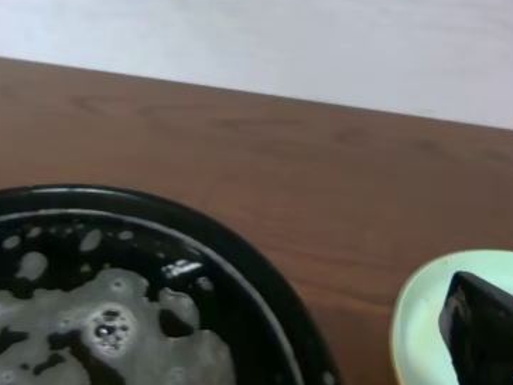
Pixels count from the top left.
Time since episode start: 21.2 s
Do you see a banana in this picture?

No, there is no banana in view.

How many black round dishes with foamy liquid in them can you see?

There is one.

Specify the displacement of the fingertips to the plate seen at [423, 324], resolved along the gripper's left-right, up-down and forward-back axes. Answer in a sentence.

The plate seen at [423, 324] is 13.0 cm to the right, 14.8 cm down and 14.0 cm forward.

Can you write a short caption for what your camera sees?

A dark dish of foamy liquid and a pale round dish on a brown wood-grain surface.

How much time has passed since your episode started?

21.2 s have passed since the episode started.

